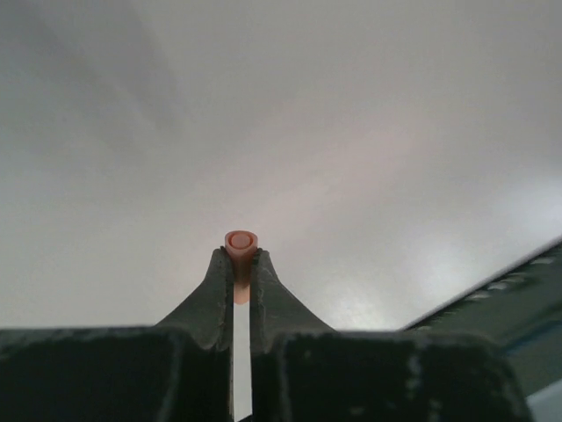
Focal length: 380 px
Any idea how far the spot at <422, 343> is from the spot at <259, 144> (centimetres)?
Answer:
17.3 cm.
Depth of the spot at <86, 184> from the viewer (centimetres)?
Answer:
19.0 cm.
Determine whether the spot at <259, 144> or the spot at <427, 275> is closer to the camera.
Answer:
The spot at <259, 144>.
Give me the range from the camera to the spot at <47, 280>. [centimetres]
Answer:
20.6 cm.
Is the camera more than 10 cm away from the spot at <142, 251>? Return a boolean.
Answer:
True
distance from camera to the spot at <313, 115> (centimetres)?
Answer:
19.9 cm.
